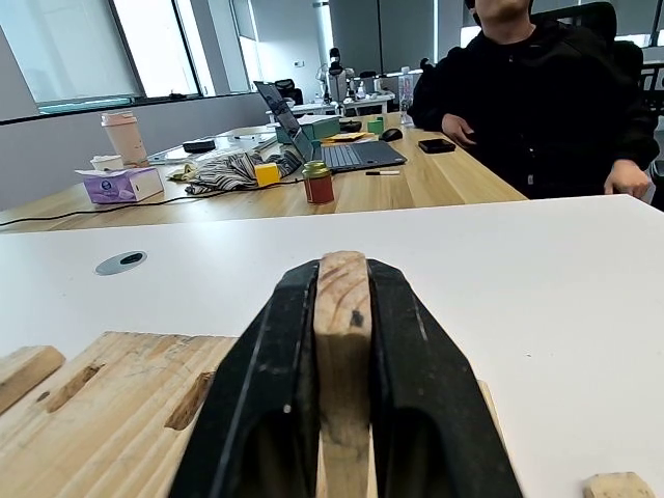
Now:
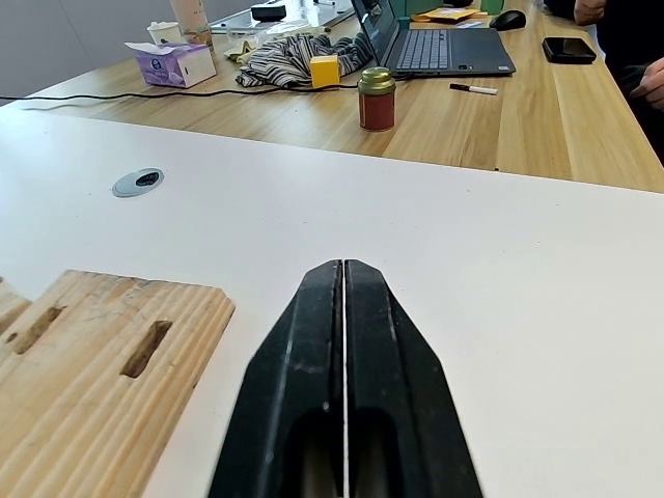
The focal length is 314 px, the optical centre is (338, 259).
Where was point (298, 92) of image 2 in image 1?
[246, 191]
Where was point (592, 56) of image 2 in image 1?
[453, 146]
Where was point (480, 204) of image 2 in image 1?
[417, 227]
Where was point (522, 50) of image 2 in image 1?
[406, 149]
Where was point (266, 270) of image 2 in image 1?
[273, 291]
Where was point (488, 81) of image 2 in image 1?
[390, 168]
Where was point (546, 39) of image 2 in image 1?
[420, 142]
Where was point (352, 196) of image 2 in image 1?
[323, 239]
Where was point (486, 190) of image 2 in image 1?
[417, 219]
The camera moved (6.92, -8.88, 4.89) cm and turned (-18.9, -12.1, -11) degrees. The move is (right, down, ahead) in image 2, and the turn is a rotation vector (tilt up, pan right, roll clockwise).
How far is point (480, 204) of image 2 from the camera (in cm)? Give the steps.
Match in image 1: (417, 227)
Lens distortion: small
With the camera's turn undone = (417, 227) rotated by (18.9, 12.1, 11) degrees = (521, 133)
Shift in y = 133 − 204 = -71 px
Pixels from centre = 133 − 259 = -126 px
Depth = (focal length × move down − pixels from centre × move ahead) / shift = (314 × (-8.88) − (-126) × 4.89) / (-71) = (-2788.32 − (-616.14)) / (-71) = -2172.18 / (-71) = 30.6 cm
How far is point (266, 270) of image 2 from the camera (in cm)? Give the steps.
Match in image 1: (273, 291)
Lens distortion: small
With the camera's turn undone = (273, 291) rotated by (18.9, 12.1, 11) degrees = (345, 180)
Shift in y = 180 − 270 = -90 px
Pixels from centre = 180 − 259 = -79 px
Depth = (focal length × move down − pixels from centre × move ahead) / shift = (314 × (-8.88) − (-79) × 4.89) / (-90) = (-2788.32 − (-386.31)) / (-90) = -2402.01 / (-90) = 26.7 cm
